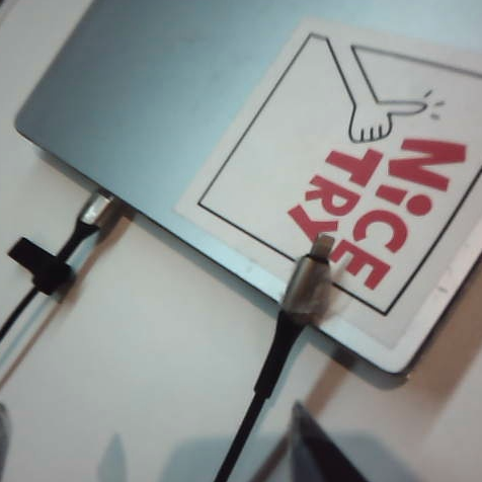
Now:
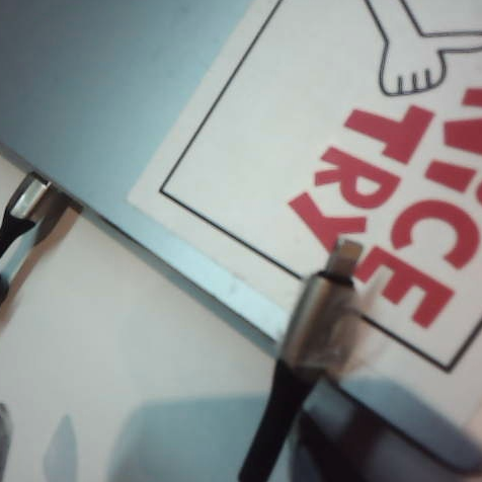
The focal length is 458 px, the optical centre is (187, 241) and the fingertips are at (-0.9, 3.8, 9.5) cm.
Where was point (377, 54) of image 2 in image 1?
[348, 113]
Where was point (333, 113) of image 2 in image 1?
[318, 152]
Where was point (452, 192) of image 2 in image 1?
[392, 205]
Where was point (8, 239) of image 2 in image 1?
[77, 240]
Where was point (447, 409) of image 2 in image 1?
[384, 338]
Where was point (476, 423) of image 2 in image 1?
[401, 345]
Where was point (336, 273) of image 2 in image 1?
[317, 255]
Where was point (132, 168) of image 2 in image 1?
[177, 188]
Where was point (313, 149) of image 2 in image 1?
[304, 176]
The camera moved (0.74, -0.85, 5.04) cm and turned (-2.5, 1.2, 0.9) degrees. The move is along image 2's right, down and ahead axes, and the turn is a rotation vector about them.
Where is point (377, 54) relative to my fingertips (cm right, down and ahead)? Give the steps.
Match in image 1: (348, 113)
Lens distortion: small
Corrected for the turn = (348, 113) rotated by (2.5, -1.2, -0.9) degrees = (337, 90)
Disparity in x = 337 - 377 = -40 px
Pixels from centre = 337 - 187 = 150 px
Depth = (focal length * move right - pixels from centre * move ahead) / disparity = (458 * 0.74 - 150 * 5.04) / (-40) = (338.92 - 756) / (-40) = -417.08 / (-40) = 10.4 cm
Right of the camera = (x - centre x) * depth / focal length = (377 - 187) * 10.4 / 458 = 4.3 cm
Down from the camera = (y - centre y) * depth / focal length = (54 - 241) * 10.4 / 458 = -4.2 cm
From the fingertips = (right, down, depth) - fingertips = (4.3, -4.2, 10.4) - (-0.9, 3.8, 9.5) = (5.2, -8.0, 0.9) cm
Between the fingers? no
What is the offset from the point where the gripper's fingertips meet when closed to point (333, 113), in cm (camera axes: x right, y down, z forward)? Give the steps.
Match in image 1: (318, 152)
Lens distortion: small
Corrected for the turn = (318, 152) rotated by (2.5, -1.2, -0.9) degrees = (307, 130)
Disparity in x = 307 - 333 = -26 px
Pixels from centre = 307 - 187 = 120 px
Depth = (focal length * move right - pixels from centre * move ahead) / disparity = (458 * 0.74 - 120 * 5.04) / (-26) = (338.92 - 604.8) / (-26) = -265.88 / (-26) = 10.2 cm
Right of the camera = (x - centre x) * depth / focal length = (333 - 187) * 10.2 / 458 = 3.3 cm
Down from the camera = (y - centre y) * depth / focal length = (113 - 241) * 10.2 / 458 = -2.9 cm
From the fingertips = (right, down, depth) - fingertips = (3.3, -2.9, 10.2) - (-0.9, 3.8, 9.5) = (4.2, -6.7, 0.7) cm
Between the fingers? no
